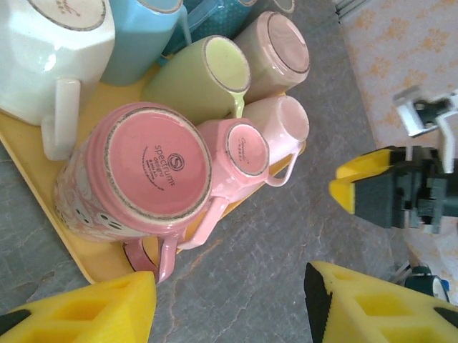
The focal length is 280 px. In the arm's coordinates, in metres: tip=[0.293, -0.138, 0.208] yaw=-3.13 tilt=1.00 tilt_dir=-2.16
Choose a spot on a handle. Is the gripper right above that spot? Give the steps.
Handle: pixel (59, 128)
Where the gripper would land: (83, 270)
Offset right in the picture: about -0.042 m
Offset up in the picture: about 0.095 m
Picture right, in the arm's axes = (cos(yaw), sin(yaw)) = (cos(-3.13), sin(-3.13)) = (-1.000, -0.012)
Picture up, in the arm's axes = (-sin(yaw), cos(yaw)) = (0.012, -1.000)
Move = offset right * picture right + offset up * picture up = -0.042 * (-1.000, -0.012) + 0.095 * (0.012, -1.000) = (0.043, -0.094) m
Goal = tip + move = (0.293, -0.138) + (0.043, -0.094) = (0.336, -0.232) m
Distance to move = sqrt(0.043^2 + (-0.094)^2) = 0.103 m
Lined up (within 0.02 m)? 0.103 >= 0.02, so no
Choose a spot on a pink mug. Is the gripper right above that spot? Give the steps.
Pink mug: pixel (136, 182)
Where the gripper would land: (83, 270)
Offset right in the picture: about -0.004 m
Offset up in the picture: about 0.049 m
Picture right, in the arm's axes = (cos(yaw), sin(yaw)) = (cos(-3.13), sin(-3.13)) = (-1.000, -0.012)
Picture up, in the arm's axes = (-sin(yaw), cos(yaw)) = (0.012, -1.000)
Move = offset right * picture right + offset up * picture up = -0.004 * (-1.000, -0.012) + 0.049 * (0.012, -1.000) = (0.005, -0.049) m
Goal = tip + move = (0.293, -0.138) + (0.005, -0.049) = (0.298, -0.187) m
Distance to move = sqrt(0.005^2 + (-0.049)^2) = 0.049 m
Lined up (within 0.02 m)? 0.049 >= 0.02, so no
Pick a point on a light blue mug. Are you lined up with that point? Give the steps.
Light blue mug: pixel (145, 23)
Where the gripper would land: (83, 270)
Offset right in the picture: about -0.002 m
Offset up in the picture: about 0.186 m
Picture right, in the arm's axes = (cos(yaw), sin(yaw)) = (cos(-3.13), sin(-3.13)) = (-1.000, -0.012)
Picture up, in the arm's axes = (-sin(yaw), cos(yaw)) = (0.012, -1.000)
Move = offset right * picture right + offset up * picture up = -0.002 * (-1.000, -0.012) + 0.186 * (0.012, -1.000) = (0.004, -0.186) m
Goal = tip + move = (0.293, -0.138) + (0.004, -0.186) = (0.297, -0.324) m
Distance to move = sqrt(0.004^2 + (-0.186)^2) = 0.186 m
Lined up (within 0.02 m)? 0.186 >= 0.02, so no
